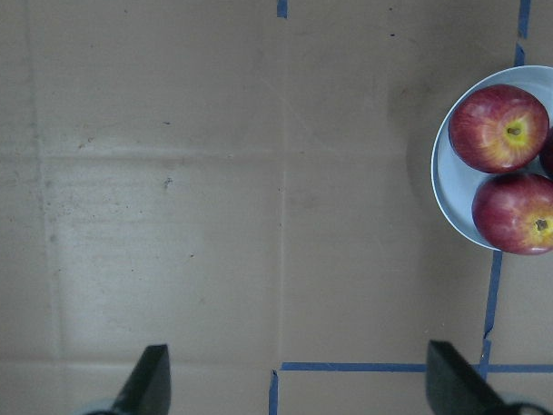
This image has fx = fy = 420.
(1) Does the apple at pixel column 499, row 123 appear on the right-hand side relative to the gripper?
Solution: yep
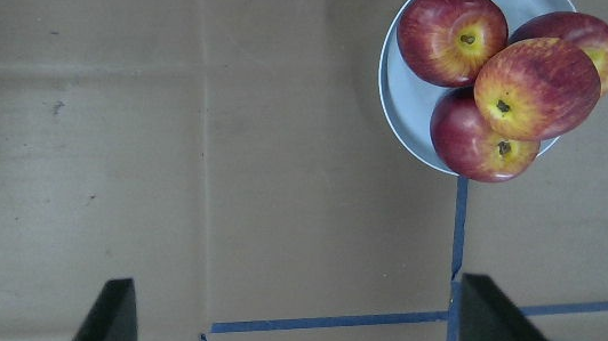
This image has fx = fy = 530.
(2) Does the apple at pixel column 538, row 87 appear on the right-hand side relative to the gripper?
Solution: yep
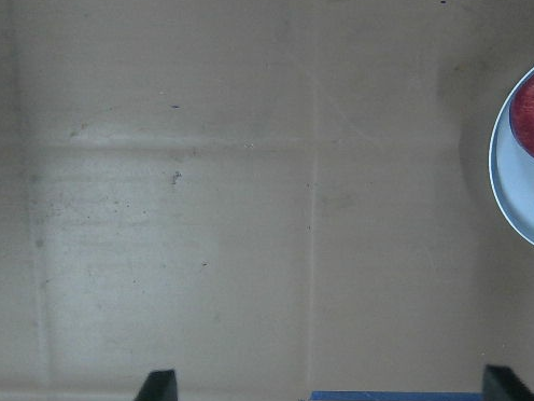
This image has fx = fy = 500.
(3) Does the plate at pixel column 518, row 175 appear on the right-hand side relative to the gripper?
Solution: yep
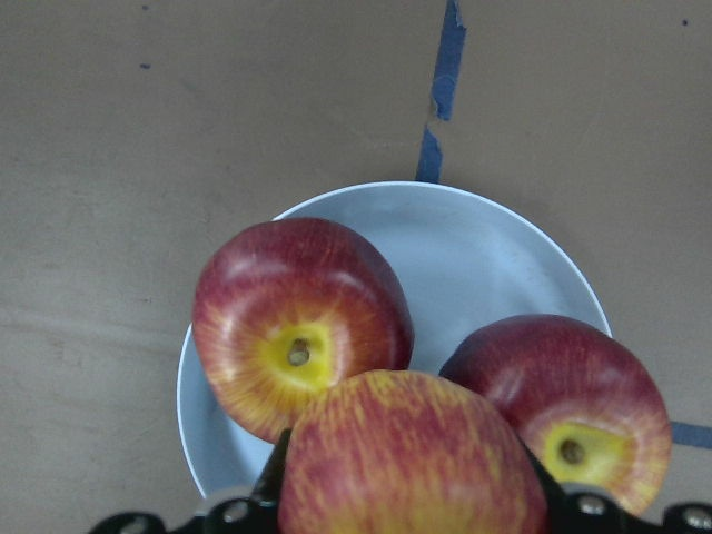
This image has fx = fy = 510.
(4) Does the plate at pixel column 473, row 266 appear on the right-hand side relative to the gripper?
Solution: yep
